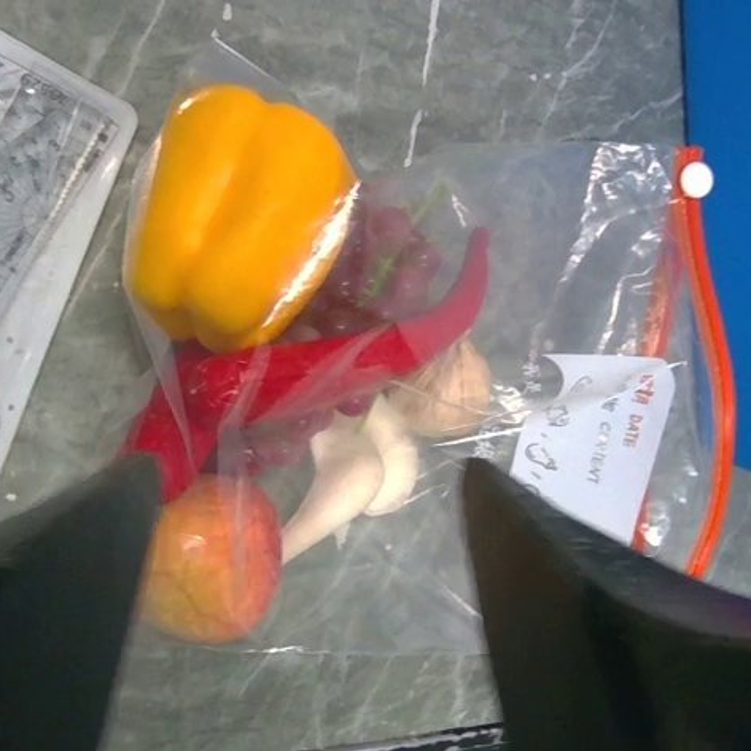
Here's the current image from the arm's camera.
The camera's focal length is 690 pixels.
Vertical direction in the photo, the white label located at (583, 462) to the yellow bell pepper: up.
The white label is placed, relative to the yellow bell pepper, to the right in this shot.
